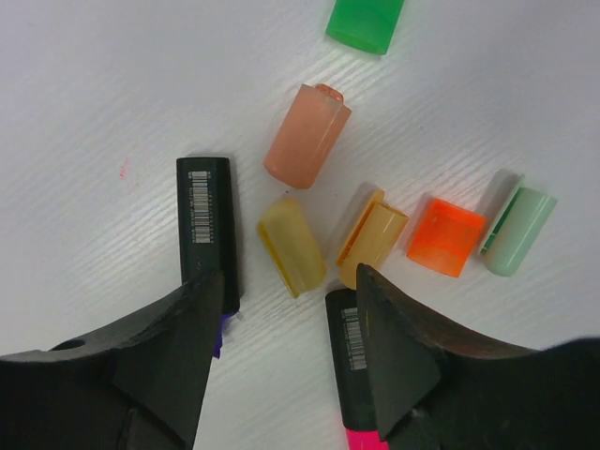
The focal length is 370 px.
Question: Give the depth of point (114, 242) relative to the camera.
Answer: 7.2 in

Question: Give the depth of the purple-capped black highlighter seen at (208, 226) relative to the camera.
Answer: 6.6 in

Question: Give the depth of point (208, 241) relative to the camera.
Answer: 6.6 in

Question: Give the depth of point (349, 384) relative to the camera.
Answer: 7.3 in

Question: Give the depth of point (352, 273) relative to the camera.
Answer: 6.6 in

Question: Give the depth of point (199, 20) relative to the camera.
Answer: 6.3 in

